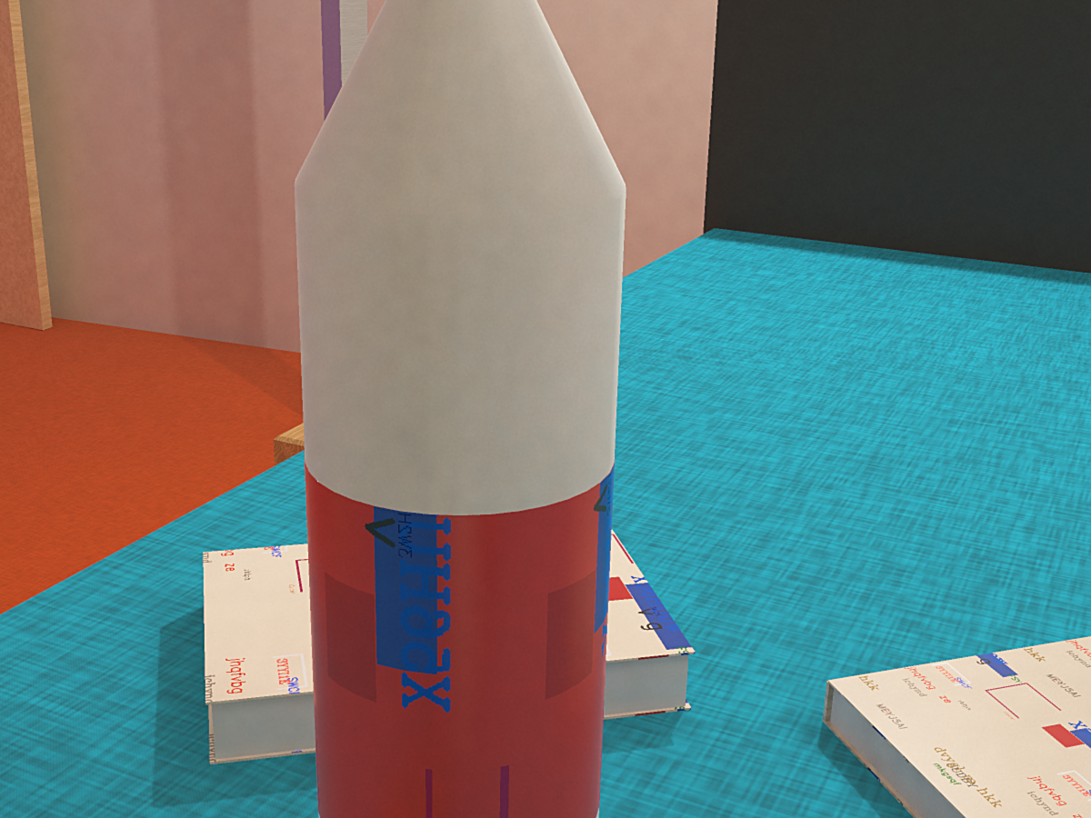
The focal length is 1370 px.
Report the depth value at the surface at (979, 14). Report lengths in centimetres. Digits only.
125.6

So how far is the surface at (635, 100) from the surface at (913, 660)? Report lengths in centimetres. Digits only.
226.6

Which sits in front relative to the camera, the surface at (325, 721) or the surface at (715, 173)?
surface at (325, 721)

